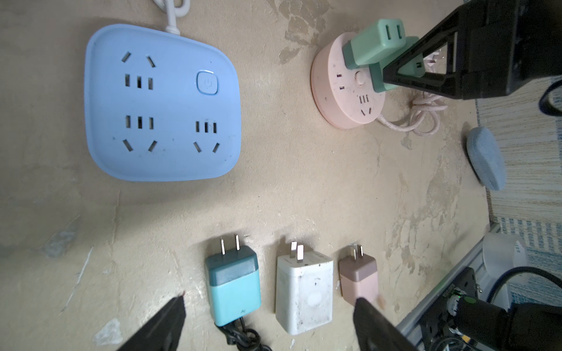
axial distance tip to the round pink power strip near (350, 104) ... 16.6 cm
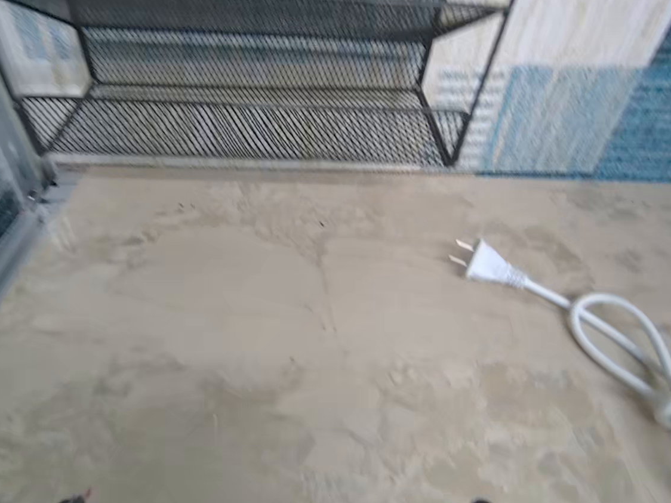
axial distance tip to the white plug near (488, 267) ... 19.6 cm
